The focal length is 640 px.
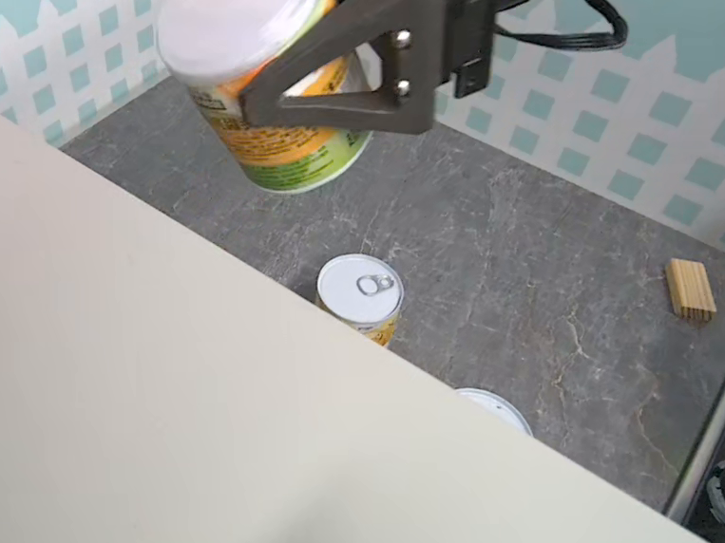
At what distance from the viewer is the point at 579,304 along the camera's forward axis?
0.708m

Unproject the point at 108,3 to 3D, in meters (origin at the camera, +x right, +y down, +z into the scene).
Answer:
(-0.321, -0.323, 0.766)

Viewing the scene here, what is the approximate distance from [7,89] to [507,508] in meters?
0.734

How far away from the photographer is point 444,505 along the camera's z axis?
0.545 feet

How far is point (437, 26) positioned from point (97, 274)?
0.148 m

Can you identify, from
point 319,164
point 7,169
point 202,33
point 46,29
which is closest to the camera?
point 7,169

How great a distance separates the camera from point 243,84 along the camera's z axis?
0.256 metres

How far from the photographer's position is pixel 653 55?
76.1 cm

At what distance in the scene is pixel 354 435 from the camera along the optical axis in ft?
0.568

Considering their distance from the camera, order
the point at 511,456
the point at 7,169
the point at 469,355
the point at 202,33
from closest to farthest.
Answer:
the point at 511,456
the point at 7,169
the point at 202,33
the point at 469,355

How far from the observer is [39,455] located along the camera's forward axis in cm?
15.0

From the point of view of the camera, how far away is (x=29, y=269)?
0.187 metres

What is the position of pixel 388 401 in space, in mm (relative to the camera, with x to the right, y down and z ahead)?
(5, 33, 182)

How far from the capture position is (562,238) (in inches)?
30.18

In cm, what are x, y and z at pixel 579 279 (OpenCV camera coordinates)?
(20.2, 0.9, 73.1)

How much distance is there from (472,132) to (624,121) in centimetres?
17.4

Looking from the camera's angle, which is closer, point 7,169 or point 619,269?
point 7,169

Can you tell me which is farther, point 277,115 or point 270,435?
point 277,115

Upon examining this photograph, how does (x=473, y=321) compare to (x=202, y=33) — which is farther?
(x=473, y=321)

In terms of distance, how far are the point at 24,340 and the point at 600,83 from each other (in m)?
0.750

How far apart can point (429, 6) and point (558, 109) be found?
640 mm

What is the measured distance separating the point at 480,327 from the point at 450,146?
0.260m

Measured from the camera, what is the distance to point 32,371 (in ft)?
0.540
